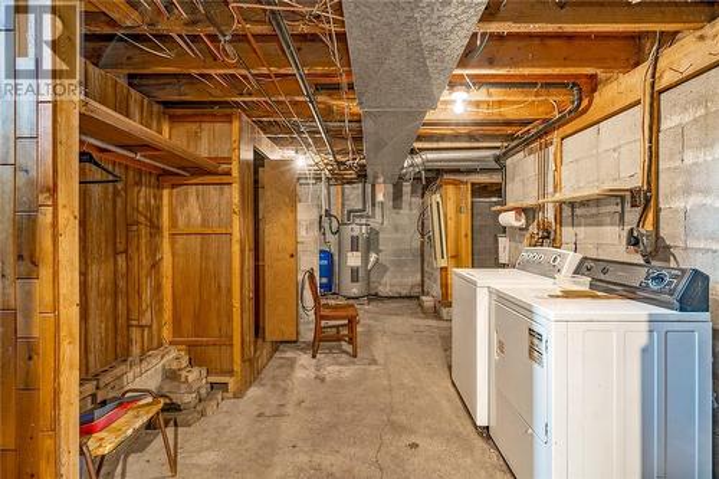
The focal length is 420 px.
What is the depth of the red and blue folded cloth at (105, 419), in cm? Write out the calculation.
Edges: (79, 428), (138, 399)
True span ≈ 29.8 cm
Span in the image = √((138 − 79)² + (428 − 399)²) = 66 px
Distance from the camera = focal length × true span / span in the image = 420 × 29.8 / 66 = 189.6 cm
